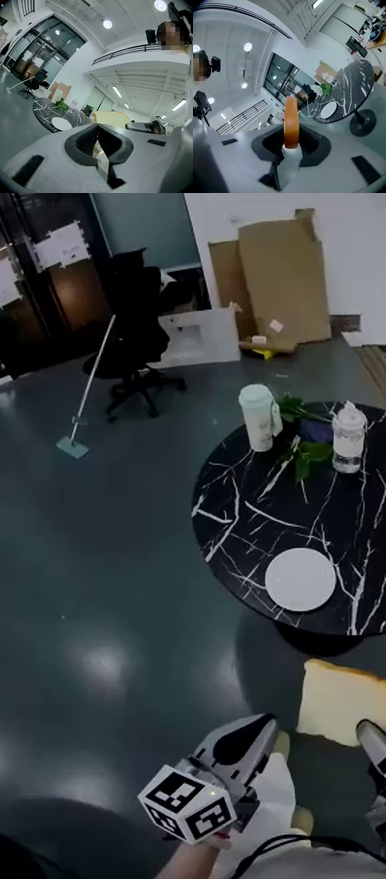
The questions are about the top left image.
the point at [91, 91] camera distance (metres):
4.4
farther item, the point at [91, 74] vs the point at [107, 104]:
point at [107, 104]
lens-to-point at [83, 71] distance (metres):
3.5
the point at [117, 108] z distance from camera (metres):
6.4
